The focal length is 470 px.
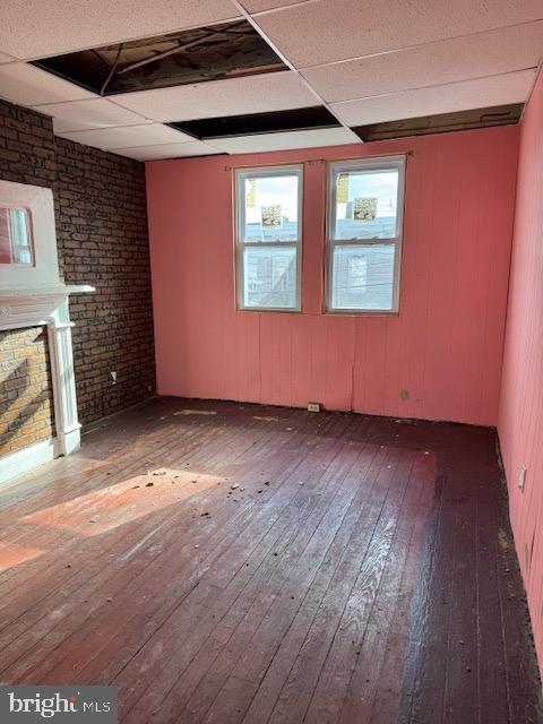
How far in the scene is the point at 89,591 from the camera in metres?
2.24

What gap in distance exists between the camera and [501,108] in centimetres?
356

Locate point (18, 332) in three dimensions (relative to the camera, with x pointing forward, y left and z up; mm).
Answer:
(3445, 1841, 218)

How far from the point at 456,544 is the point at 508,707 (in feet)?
3.29

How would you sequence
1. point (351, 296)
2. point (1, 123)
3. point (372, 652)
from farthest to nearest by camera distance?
point (351, 296) > point (1, 123) > point (372, 652)

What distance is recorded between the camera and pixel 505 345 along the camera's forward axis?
13.5 ft

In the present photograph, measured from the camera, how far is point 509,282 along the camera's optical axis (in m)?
4.12

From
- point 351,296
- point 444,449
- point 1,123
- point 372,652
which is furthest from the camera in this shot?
point 351,296

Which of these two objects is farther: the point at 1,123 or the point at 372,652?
the point at 1,123

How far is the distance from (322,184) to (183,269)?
1797 millimetres

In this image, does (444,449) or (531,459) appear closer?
(531,459)

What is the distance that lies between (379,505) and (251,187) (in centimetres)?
349

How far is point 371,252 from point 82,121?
2.76 meters

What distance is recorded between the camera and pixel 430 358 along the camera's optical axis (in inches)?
179

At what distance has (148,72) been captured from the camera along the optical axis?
9.94 ft

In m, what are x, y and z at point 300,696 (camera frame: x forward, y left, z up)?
(1.68, -0.10, -1.19)

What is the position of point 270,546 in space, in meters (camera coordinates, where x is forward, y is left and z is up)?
(2.60, 0.00, -1.01)

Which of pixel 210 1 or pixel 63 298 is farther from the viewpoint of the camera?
pixel 63 298

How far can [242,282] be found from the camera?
5.16 meters

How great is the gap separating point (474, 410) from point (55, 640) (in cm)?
385

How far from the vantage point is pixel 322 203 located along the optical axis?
466cm

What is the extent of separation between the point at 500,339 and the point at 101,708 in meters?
4.00

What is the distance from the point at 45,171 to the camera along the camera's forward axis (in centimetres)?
356
